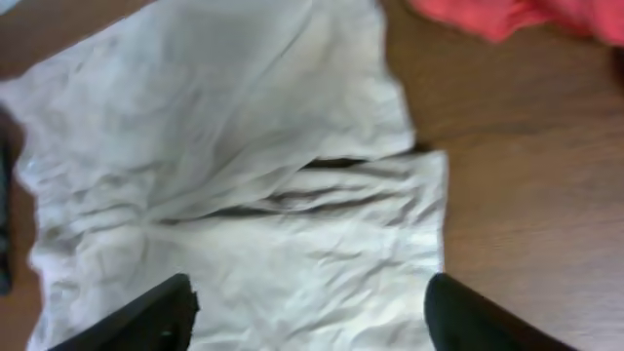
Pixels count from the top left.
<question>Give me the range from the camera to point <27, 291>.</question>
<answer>Maybe 47.9 centimeters.</answer>
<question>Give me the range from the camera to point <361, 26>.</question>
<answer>Maybe 30.4 centimeters.</answer>
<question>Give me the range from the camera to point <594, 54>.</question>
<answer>Maybe 23.3 centimeters.</answer>
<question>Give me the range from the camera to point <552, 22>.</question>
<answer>Maybe 24.4 centimeters.</answer>
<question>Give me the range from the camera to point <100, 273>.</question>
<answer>Maybe 42.0 centimeters.</answer>
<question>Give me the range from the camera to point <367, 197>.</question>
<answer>Maybe 29.1 centimeters.</answer>
